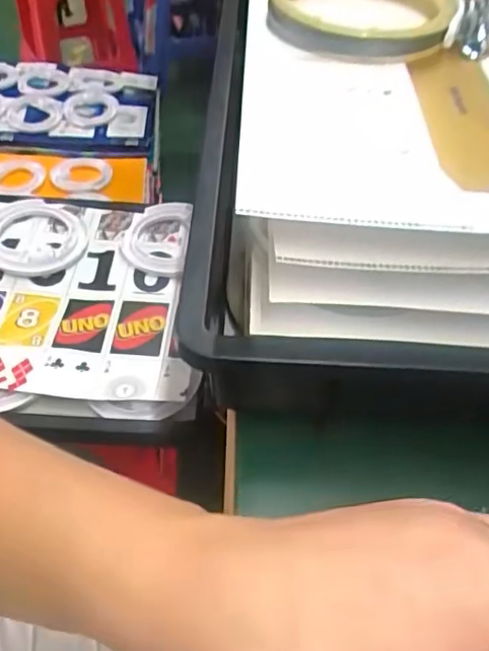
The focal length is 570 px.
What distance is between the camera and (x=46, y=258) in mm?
714

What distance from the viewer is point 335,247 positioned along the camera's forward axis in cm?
26.4

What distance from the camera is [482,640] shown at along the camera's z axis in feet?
0.467

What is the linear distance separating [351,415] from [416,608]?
0.648 ft

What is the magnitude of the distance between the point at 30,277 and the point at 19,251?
0.125 ft

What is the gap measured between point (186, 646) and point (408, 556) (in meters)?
0.064

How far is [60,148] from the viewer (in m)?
1.362

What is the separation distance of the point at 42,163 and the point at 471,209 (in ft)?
4.012

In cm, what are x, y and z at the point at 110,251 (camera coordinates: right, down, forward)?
(-17.6, -9.6, 74.7)

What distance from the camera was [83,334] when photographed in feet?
2.163

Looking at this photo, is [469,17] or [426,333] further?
[469,17]

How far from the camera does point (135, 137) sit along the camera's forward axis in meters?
1.387

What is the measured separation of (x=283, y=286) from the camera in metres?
0.278

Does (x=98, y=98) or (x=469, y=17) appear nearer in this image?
(x=469, y=17)

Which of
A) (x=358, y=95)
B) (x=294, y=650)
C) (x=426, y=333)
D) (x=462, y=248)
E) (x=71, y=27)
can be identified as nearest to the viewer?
(x=294, y=650)

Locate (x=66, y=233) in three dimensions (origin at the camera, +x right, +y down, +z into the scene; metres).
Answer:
(-0.237, -0.122, 0.760)

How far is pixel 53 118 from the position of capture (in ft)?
4.523

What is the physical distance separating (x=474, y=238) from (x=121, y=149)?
4.073 feet

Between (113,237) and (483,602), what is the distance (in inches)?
27.20

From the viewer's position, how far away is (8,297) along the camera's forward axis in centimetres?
68.8

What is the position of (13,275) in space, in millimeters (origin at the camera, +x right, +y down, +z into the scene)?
(-285, -62, 702)

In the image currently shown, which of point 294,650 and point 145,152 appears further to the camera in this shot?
point 145,152

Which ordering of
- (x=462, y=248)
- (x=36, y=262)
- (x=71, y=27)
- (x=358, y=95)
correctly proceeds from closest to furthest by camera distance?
(x=462, y=248)
(x=358, y=95)
(x=36, y=262)
(x=71, y=27)
